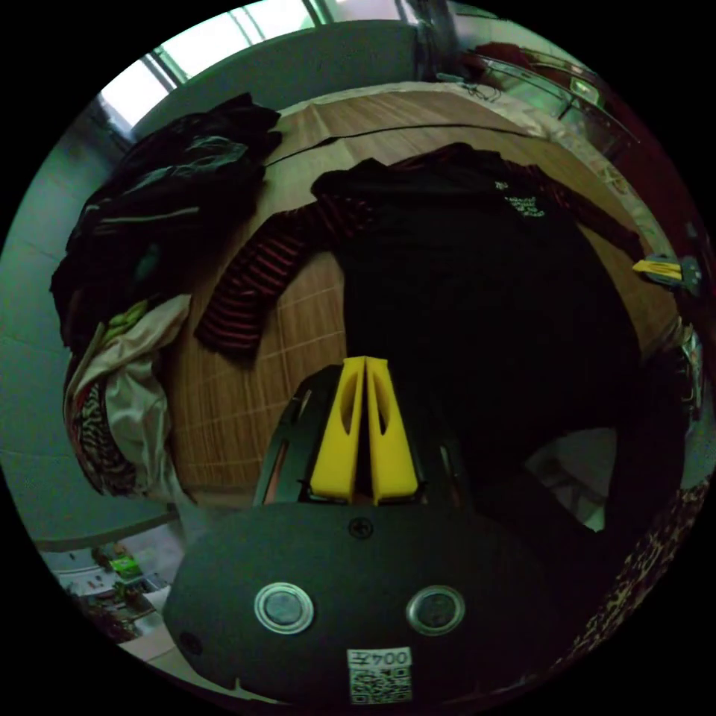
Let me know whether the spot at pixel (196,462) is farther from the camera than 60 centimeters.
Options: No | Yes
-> No
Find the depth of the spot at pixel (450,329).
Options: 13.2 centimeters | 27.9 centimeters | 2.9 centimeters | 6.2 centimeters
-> 27.9 centimeters
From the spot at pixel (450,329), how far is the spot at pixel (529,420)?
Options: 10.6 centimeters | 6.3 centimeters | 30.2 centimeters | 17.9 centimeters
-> 17.9 centimeters
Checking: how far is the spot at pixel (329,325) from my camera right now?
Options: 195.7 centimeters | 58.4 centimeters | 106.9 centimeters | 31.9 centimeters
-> 31.9 centimeters
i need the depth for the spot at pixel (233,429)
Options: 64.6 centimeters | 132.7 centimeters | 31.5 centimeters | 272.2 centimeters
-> 31.5 centimeters
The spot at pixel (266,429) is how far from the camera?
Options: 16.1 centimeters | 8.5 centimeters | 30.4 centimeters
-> 30.4 centimeters
